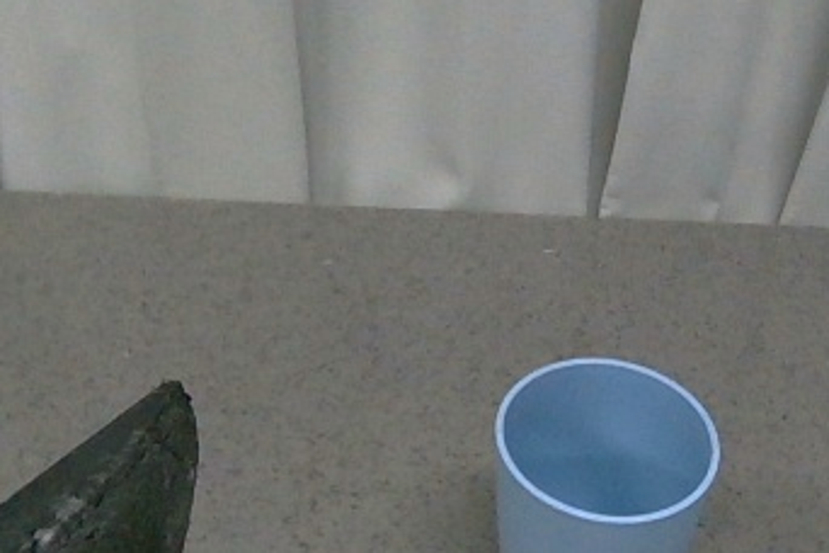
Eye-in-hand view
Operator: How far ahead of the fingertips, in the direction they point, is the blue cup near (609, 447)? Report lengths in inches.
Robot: 8.6 inches
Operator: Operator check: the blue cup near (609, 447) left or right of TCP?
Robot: Right
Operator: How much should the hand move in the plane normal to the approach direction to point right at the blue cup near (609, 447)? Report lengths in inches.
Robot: 1.3 inches to the right and 7.9 inches down
